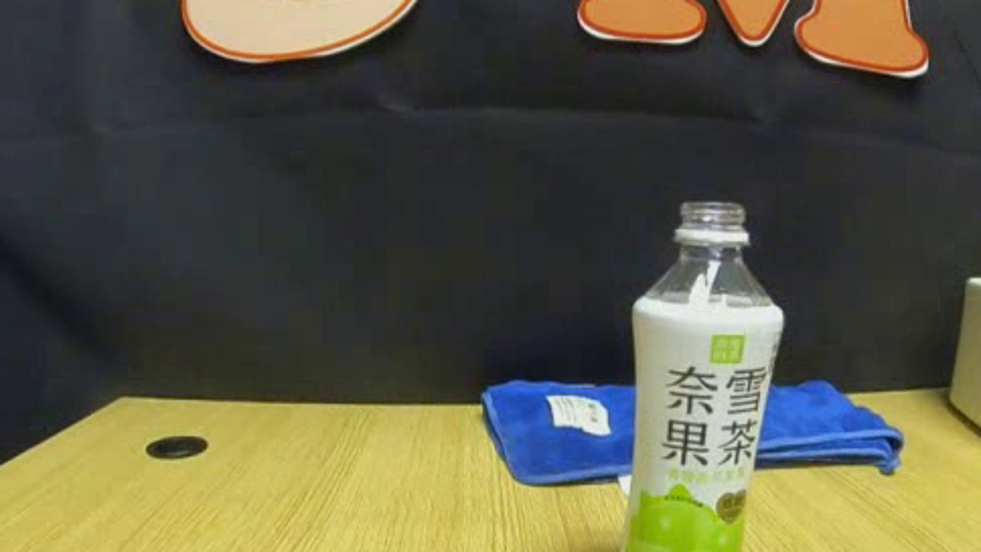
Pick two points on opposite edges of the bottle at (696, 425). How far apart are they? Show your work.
True span: about 5.0 cm
Edges: (636, 421), (759, 431)
Span in the image = sqrt((759 - 636)^2 + (431 - 421)^2) = 123 px
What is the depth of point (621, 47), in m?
0.54
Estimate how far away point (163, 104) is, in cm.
55.4
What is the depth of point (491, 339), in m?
0.65
